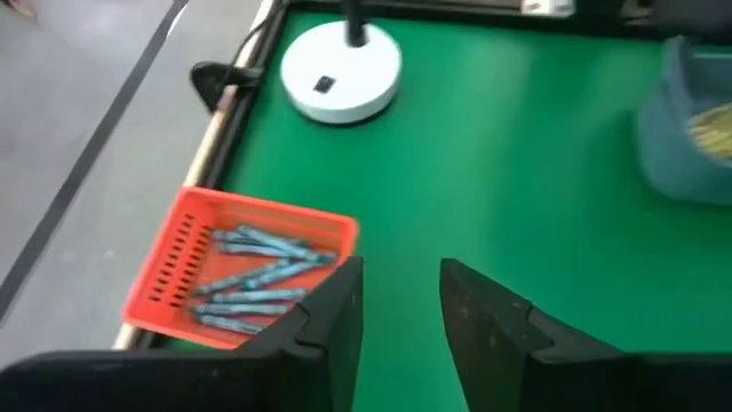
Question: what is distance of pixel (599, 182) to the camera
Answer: About 348 mm.

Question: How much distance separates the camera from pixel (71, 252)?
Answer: 1267 mm, roughly.

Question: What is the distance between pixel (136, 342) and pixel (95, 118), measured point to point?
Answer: About 1656 mm apart.

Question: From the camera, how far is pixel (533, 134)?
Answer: The camera is 375 mm from pixel (533, 134).

